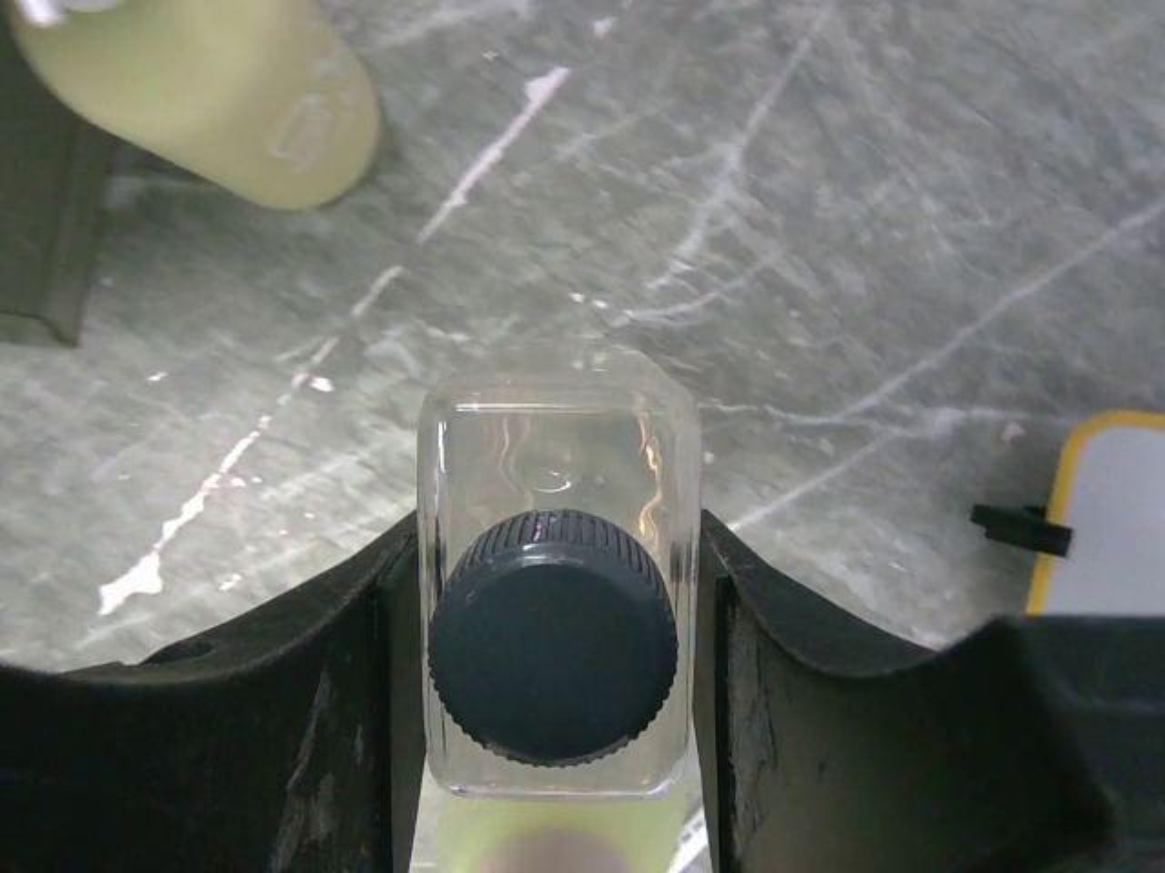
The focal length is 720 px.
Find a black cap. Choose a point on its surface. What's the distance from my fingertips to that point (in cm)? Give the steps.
Where the fingertips would meet: pixel (581, 512), depth ~ 14.9 cm
Black cap: pixel (552, 632), depth ~ 9.7 cm
Forward = object depth - fingertip depth = 9.7 - 14.9 = -5.2 cm
Right of the fingertips ~ -0.3 cm
Down from the fingertips ~ 1.0 cm
Straight-line distance = sqrt(forward**2 + right**2 + down**2) = sqrt((-5.2)**2 + (-0.3)**2 + 1.0**2) = 5.3 cm
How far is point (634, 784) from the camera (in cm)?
12.7
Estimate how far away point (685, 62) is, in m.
0.311
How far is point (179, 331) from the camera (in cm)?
32.0
